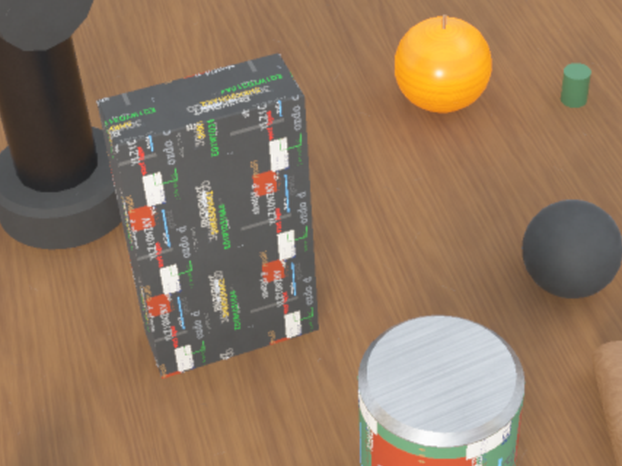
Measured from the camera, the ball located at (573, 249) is 696mm away.
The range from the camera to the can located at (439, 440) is 539mm.
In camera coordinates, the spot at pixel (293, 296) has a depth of 699mm.
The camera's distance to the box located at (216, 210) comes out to 634mm.
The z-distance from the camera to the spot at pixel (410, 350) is 572mm.
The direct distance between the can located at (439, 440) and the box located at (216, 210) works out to 171mm.
